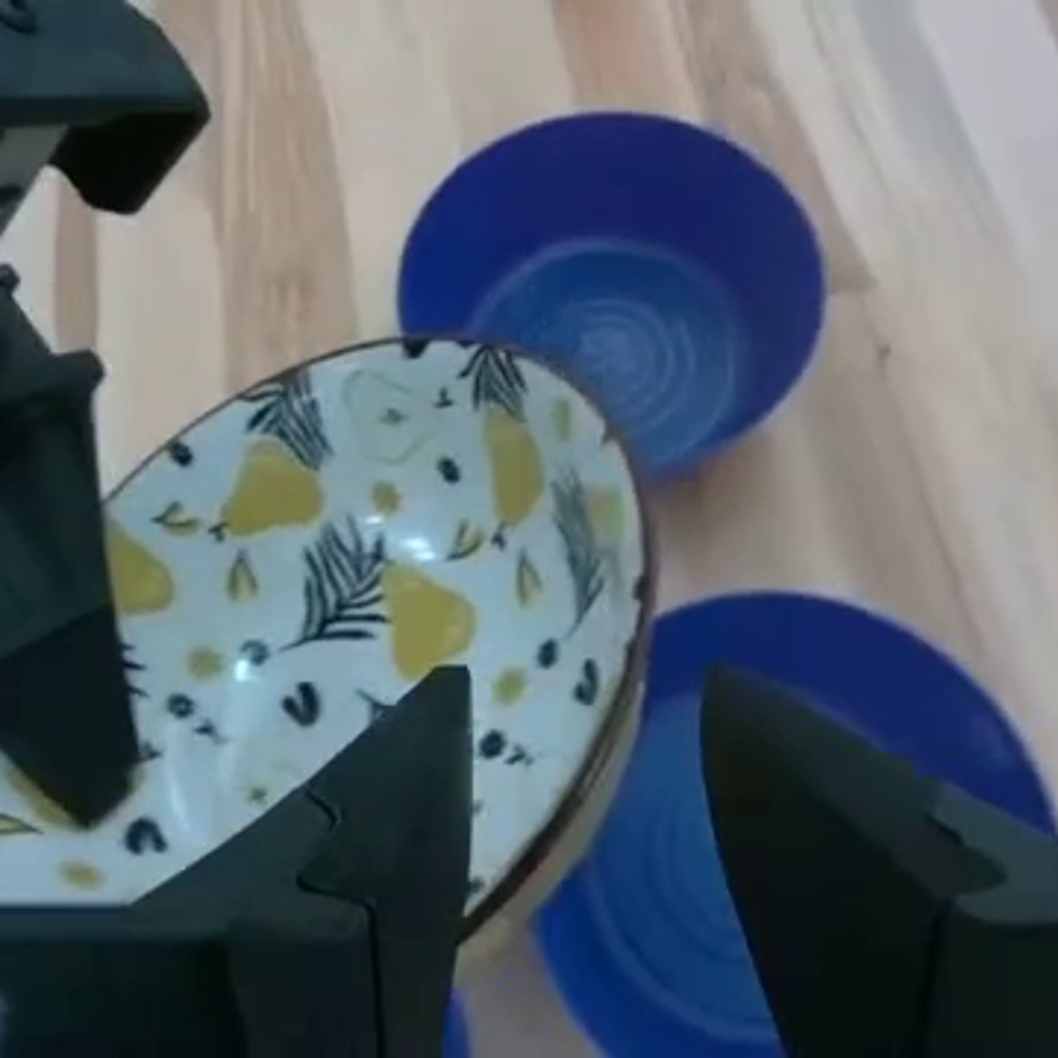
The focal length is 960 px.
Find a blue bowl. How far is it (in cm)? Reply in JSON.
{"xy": [612, 245], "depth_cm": 32.1}
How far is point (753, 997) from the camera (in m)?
0.242
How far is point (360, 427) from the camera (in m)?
0.197
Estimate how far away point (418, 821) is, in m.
0.072
